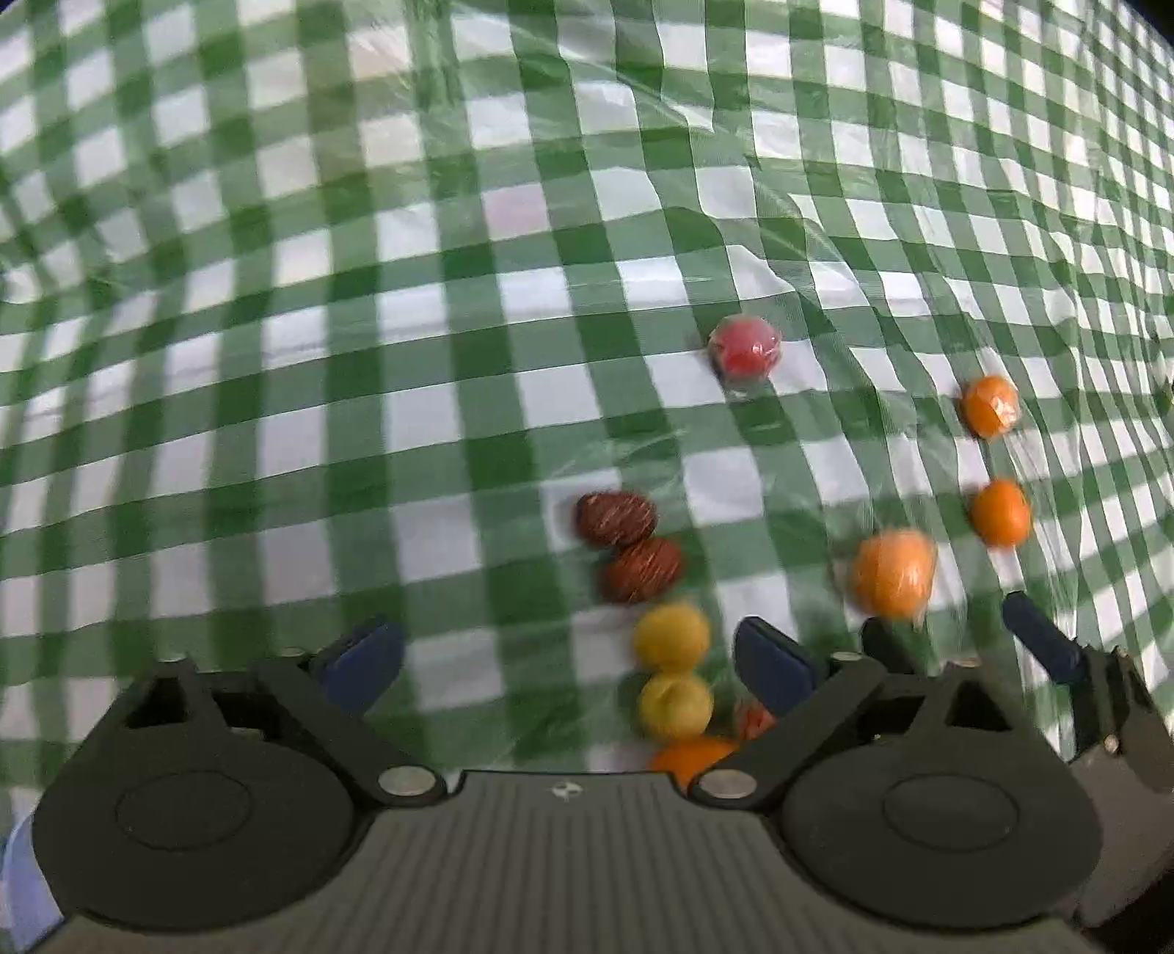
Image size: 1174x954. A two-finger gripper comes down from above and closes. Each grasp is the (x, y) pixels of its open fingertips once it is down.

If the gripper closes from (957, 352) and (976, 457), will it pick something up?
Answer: No

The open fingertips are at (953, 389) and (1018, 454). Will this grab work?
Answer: No

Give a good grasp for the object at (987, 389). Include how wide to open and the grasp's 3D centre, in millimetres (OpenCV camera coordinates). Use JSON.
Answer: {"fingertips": [[964, 368], [1011, 446]], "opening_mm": 55, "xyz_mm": [249, -49, 253]}

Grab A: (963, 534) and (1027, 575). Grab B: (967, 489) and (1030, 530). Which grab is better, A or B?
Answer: B

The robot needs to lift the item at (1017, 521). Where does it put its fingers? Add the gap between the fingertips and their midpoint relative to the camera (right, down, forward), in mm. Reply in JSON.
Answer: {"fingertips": [[969, 493], [1027, 542]], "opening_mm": 55, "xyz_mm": [234, 16, 229]}

